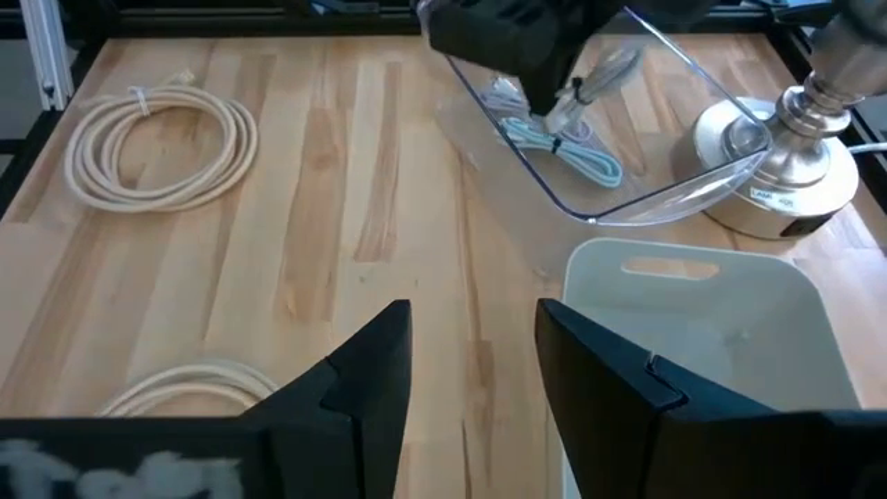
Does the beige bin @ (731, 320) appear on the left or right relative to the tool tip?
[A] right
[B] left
A
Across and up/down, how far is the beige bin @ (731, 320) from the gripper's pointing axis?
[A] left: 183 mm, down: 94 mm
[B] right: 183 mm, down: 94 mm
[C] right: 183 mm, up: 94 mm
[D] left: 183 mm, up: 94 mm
B
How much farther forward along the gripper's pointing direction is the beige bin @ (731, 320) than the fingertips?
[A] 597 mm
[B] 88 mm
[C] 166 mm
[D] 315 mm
C
